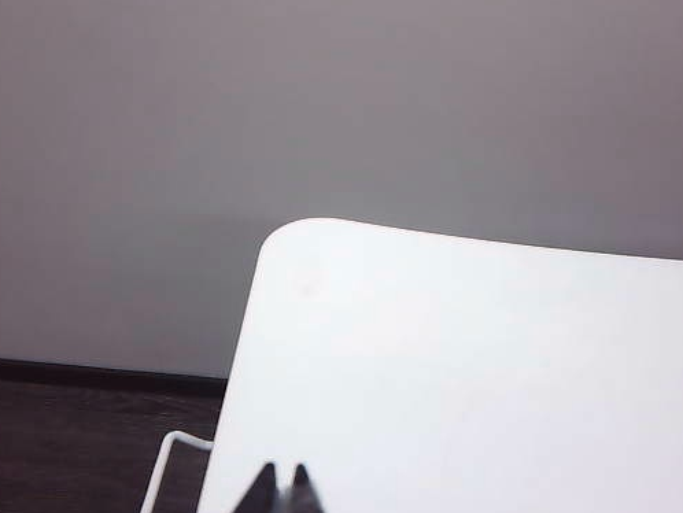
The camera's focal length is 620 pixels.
the table at (509,387) range from camera: 0.366 m.
depth at the surface at (270,490): 0.090 m.
the surface at (244,506) camera distance: 0.086 m.
shallower of the surface at (268,146) and the surface at (124,465): The surface at (268,146).
straight-line distance the surface at (268,146) to the table at (509,387): 0.534 m.
Distance (the surface at (124,465), the surface at (244,506)): 1.074 m.
the surface at (93,458) camera range: 1.058 m.
viewer distance to the surface at (652,152): 0.771 m.
